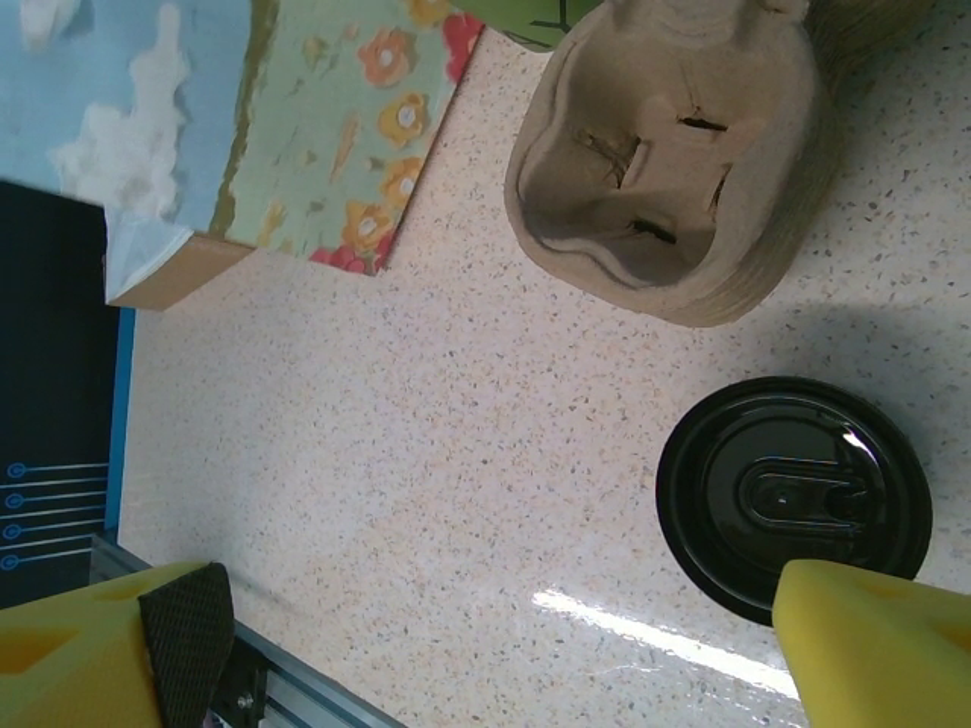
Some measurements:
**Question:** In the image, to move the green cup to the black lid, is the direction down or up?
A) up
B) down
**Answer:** B

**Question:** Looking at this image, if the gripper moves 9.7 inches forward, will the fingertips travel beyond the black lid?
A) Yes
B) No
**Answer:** A

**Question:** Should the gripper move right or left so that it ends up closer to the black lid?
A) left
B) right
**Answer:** B

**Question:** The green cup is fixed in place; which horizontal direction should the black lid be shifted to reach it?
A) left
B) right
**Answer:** A

